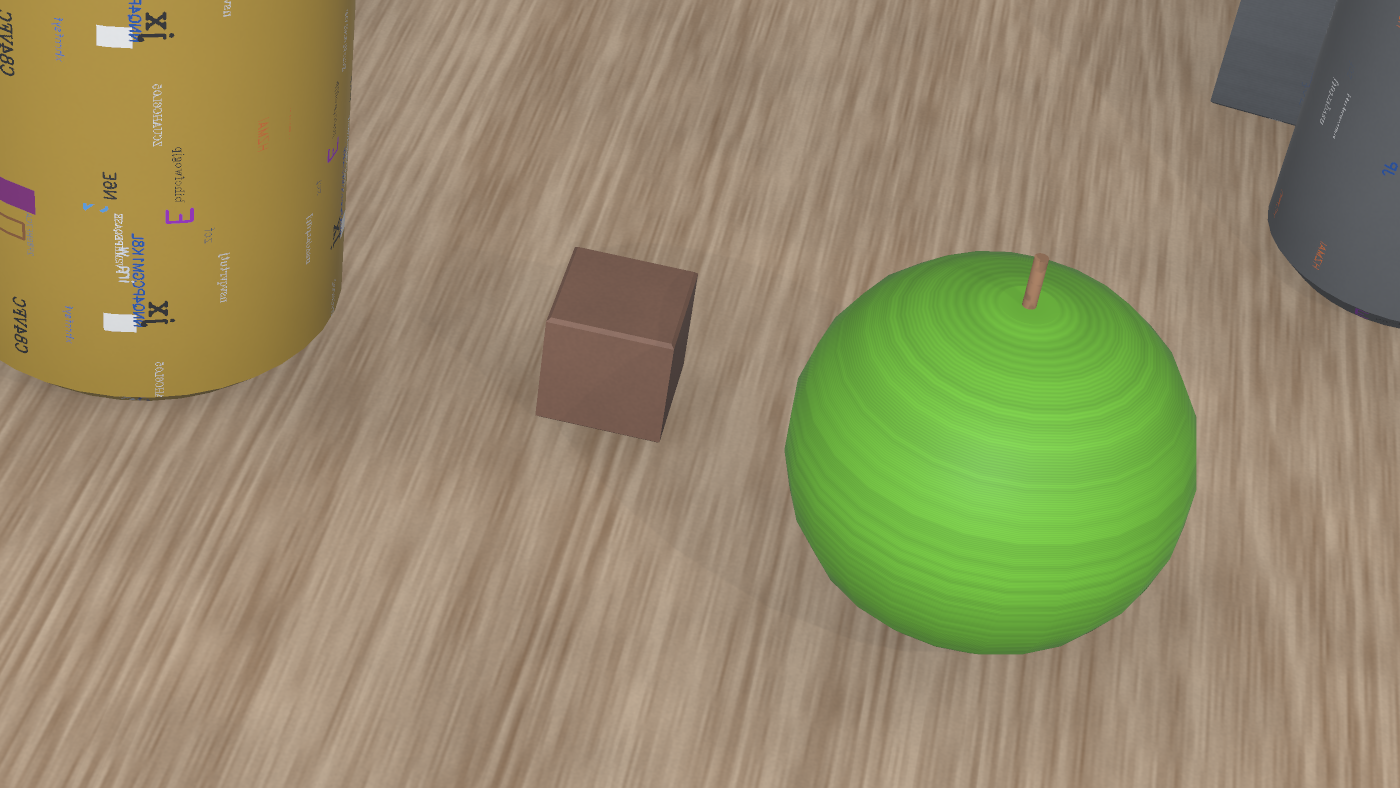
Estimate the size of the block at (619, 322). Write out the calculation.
Actual size ≈ 3.4 cm
Edge pixels: (596, 428), (633, 259)
Size in pixels = √((633 - 596)² + (428 - 259)²) = 173 px
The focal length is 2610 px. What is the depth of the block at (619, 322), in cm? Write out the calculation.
Distance = focal length × actual size / size in pixels = 2610 × 3.4 / 173 = 51.3 cm
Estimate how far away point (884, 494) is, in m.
0.436
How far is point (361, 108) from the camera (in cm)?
58.1
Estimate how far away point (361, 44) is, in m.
0.600
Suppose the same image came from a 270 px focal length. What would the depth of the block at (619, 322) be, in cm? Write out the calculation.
Distance = focal length × actual size / size in pixels = 270 × 3.4 / 173 = 5.3 cm
